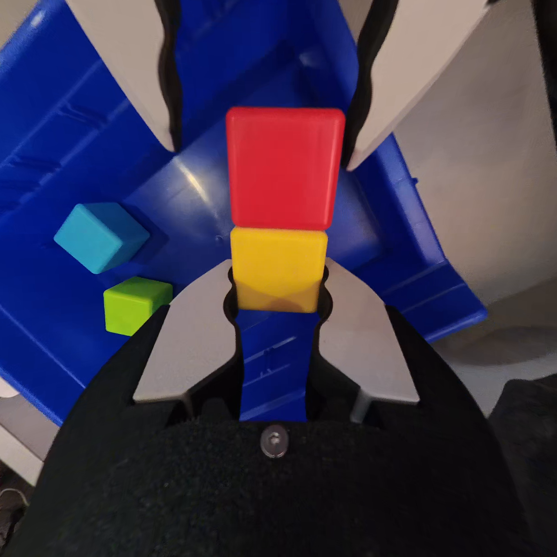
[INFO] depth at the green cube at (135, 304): 19.9 cm
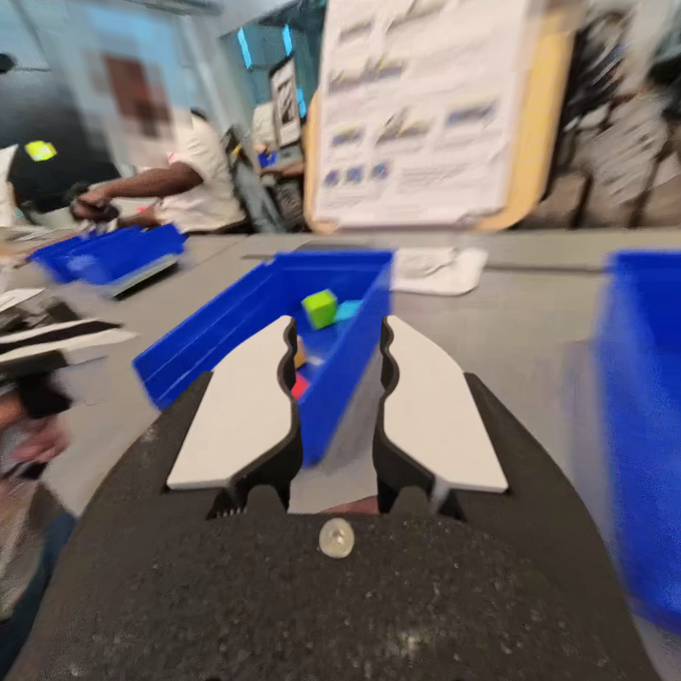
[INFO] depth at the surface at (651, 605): 15.2 cm
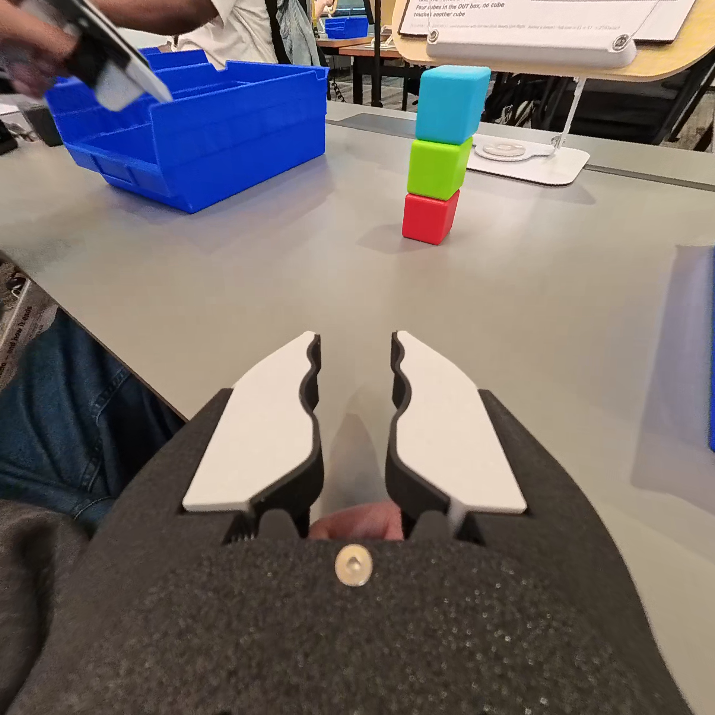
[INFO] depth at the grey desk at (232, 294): 25.6 cm
